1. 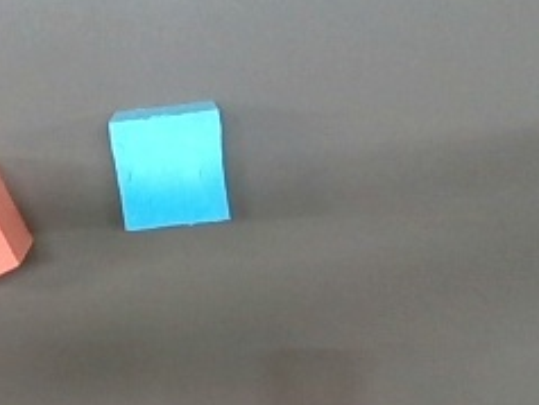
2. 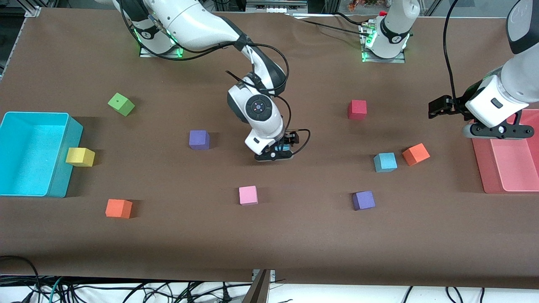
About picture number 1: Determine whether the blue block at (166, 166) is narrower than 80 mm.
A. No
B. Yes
B
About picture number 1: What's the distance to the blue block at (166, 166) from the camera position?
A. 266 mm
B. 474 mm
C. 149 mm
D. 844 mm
B
